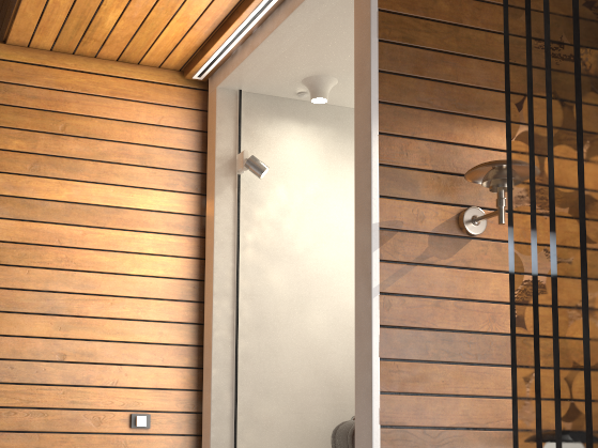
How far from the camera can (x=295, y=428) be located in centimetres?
560

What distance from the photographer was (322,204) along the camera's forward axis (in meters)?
5.99

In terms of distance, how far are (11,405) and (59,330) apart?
50cm

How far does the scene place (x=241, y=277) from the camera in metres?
5.65

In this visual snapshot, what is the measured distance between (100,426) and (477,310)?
7.81ft

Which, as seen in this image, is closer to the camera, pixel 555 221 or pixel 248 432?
pixel 555 221

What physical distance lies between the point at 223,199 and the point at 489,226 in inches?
78.8

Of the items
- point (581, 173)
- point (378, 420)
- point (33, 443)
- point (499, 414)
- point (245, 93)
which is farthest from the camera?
point (245, 93)

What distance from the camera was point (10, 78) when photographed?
216 inches

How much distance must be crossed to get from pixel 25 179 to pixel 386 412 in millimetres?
2718

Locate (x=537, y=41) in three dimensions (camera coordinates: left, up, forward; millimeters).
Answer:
(-338, 258, 1427)

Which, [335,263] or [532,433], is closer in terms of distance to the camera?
[532,433]

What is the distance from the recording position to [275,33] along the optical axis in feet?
16.8

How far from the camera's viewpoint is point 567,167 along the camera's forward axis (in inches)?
53.3

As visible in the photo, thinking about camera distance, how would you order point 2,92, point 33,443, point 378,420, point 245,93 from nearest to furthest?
point 378,420, point 33,443, point 2,92, point 245,93

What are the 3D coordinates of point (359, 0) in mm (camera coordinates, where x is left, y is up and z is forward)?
(-254, 950, 4223)

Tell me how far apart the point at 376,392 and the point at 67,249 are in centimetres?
239

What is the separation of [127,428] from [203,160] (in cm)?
171

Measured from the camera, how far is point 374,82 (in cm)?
406

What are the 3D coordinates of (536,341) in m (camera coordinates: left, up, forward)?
(-0.33, -0.16, 1.33)

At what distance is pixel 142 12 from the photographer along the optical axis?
517cm

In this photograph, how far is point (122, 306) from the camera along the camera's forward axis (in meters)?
5.48

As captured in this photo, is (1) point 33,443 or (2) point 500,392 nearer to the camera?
(2) point 500,392
